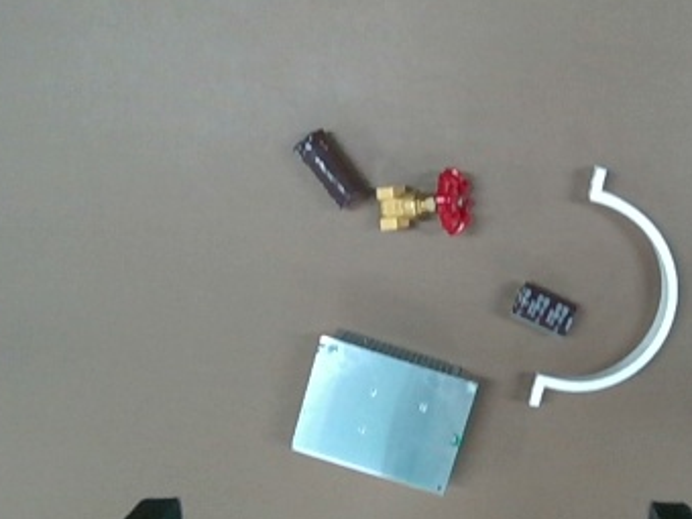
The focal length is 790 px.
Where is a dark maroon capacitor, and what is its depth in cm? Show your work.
Location: (320, 151)
Endpoints: (308, 137), (358, 201)
Size in the image = sqrt((358 - 308)^2 + (201 - 137)^2) = 81 px
Physical size ≈ 6.4 cm
Distance = focal length * physical size / size in the image = 790 * 6.4 / 81 = 62.4 cm
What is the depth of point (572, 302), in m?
0.636
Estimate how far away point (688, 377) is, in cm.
65.2
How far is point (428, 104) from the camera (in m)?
0.636
